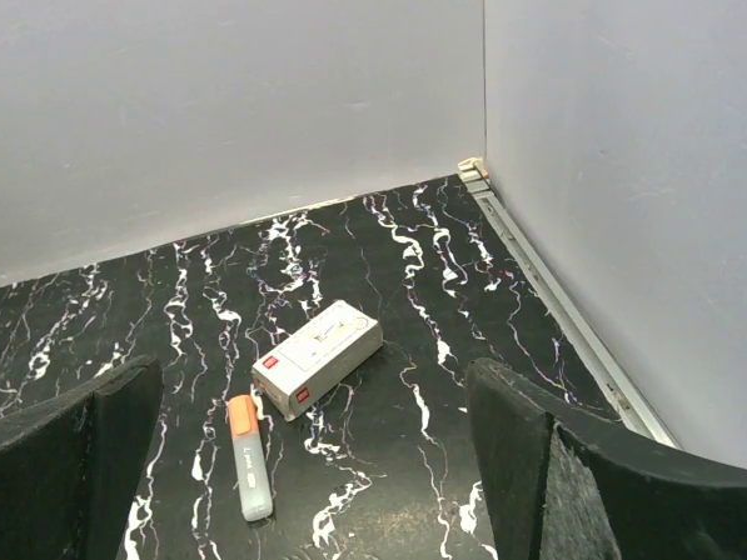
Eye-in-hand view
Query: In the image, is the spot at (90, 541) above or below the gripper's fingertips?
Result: Below
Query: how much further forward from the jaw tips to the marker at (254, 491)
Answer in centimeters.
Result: Around 7.6 cm
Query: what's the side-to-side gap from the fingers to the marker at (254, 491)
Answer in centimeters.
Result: Left: 5.6 cm
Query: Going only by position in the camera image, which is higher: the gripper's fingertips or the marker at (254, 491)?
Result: The gripper's fingertips
